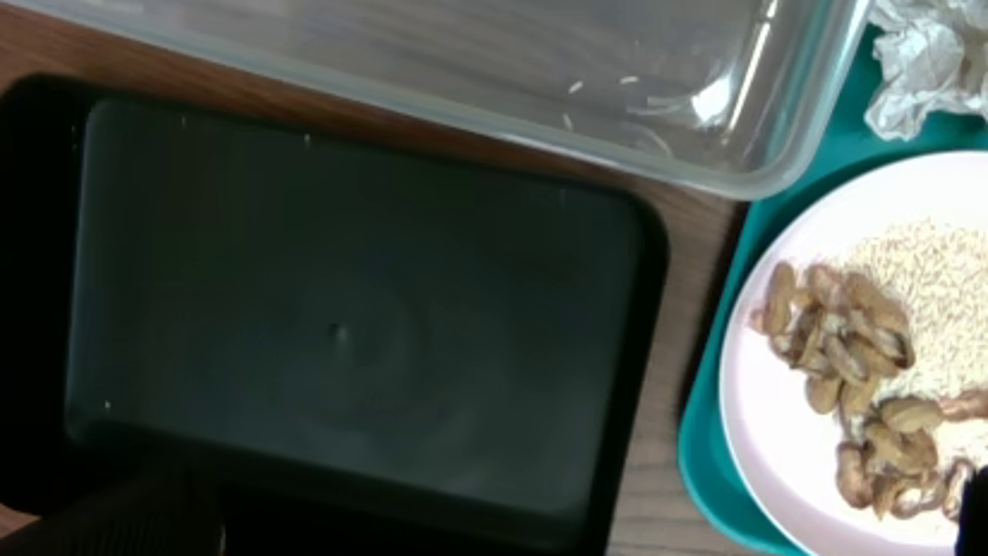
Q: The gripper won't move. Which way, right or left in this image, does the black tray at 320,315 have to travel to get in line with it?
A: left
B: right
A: B: right
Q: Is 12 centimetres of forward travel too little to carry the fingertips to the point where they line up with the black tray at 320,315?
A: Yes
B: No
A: A: Yes
